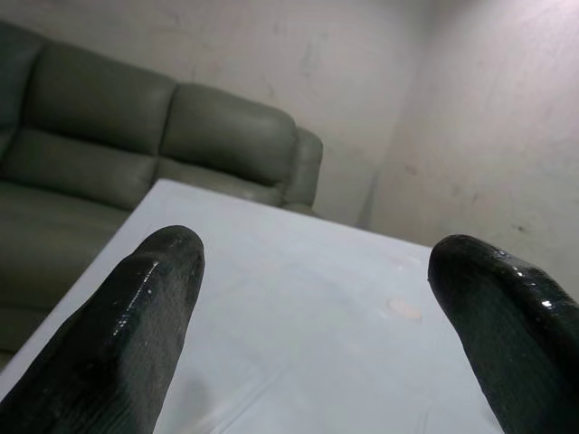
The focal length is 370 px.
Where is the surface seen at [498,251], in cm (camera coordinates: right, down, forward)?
(4.6, 0.8, 8.2)

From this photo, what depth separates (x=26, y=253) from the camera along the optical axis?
0.888 metres

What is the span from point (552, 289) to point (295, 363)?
0.857 feet

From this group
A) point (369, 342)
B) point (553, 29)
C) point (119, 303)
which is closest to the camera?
point (119, 303)

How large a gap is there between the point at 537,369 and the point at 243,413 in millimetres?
211

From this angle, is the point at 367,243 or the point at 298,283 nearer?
the point at 298,283

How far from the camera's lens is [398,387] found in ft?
1.036

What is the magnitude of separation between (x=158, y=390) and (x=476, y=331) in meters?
0.070

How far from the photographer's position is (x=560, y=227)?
0.897 metres

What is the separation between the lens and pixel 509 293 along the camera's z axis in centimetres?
7.1

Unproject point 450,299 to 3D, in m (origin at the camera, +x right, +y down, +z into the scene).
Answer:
(0.039, 0.021, 0.093)

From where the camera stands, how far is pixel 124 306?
0.063m

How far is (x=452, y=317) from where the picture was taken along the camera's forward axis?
0.093m

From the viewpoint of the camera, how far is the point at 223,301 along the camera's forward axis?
1.185 ft

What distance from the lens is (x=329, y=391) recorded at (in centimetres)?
28.2

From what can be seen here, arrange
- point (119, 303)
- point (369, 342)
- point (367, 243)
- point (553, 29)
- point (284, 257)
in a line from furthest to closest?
point (553, 29)
point (367, 243)
point (284, 257)
point (369, 342)
point (119, 303)

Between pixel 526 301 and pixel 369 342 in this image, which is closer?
pixel 526 301

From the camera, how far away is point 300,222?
2.456 feet

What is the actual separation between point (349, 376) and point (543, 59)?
120.1 centimetres

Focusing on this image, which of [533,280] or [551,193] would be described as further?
[551,193]

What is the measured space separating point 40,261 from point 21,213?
0.641 feet

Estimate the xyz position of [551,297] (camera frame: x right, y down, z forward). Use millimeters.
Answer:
(47, 15, 66)
